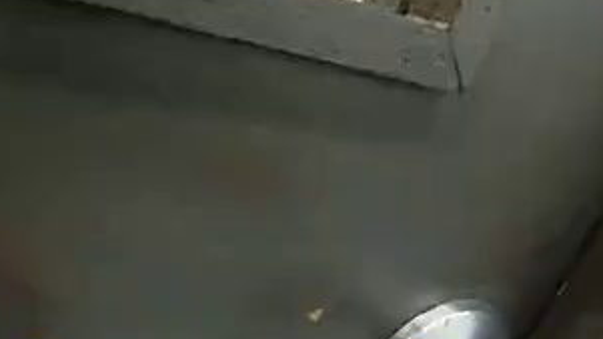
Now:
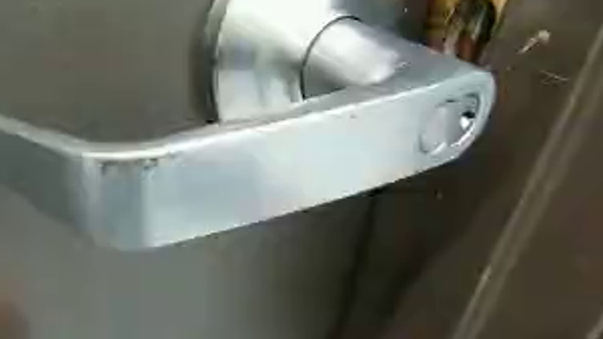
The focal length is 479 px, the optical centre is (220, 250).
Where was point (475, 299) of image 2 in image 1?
out of view
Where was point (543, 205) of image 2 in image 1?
out of view
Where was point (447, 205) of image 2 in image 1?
out of view
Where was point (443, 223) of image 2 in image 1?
out of view
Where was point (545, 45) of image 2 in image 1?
out of view
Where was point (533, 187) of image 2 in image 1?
out of view
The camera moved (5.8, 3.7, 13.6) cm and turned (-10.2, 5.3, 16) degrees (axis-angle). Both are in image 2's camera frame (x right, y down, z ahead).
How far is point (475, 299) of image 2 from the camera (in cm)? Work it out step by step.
Match in image 1: out of view, so can't triangulate
Depth by eye ≈ 21.2 cm
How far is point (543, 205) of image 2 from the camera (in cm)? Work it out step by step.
Match in image 1: out of view, so can't triangulate
Depth by eye ≈ 18.0 cm
